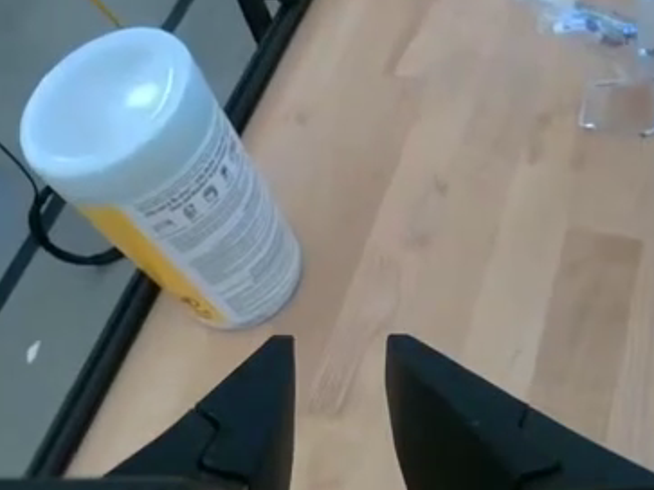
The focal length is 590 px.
Which is farther out, pixel column 172, row 199 or pixel column 211, row 319?
pixel column 211, row 319
How far from the camera would you say pixel column 454, row 301 is in inches?
16.8
Report the depth value at pixel column 350, row 62. Report lengths in inches.
22.5
Estimate depth: pixel column 328, row 352. Report lengths in inches.
16.9
